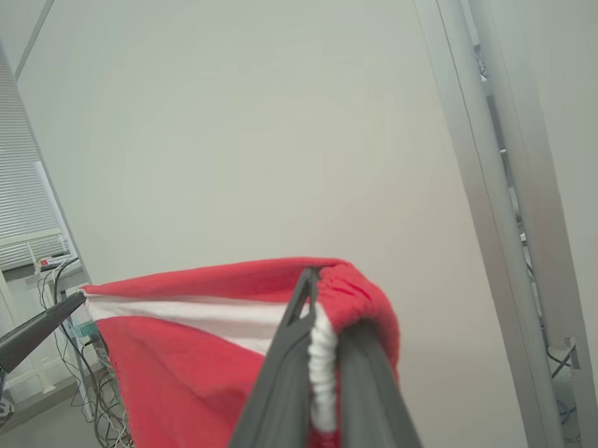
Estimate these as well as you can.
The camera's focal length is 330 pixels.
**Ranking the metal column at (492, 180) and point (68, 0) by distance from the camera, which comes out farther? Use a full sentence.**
Of the metal column at (492, 180) and point (68, 0), the more remote from the camera is point (68, 0).

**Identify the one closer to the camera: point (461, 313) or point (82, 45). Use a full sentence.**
Of point (82, 45) and point (461, 313), the one nearer the lens is point (461, 313).

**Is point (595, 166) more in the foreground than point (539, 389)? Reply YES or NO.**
YES

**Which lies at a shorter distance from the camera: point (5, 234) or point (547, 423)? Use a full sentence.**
Out of point (5, 234) and point (547, 423), closest to the camera is point (547, 423).

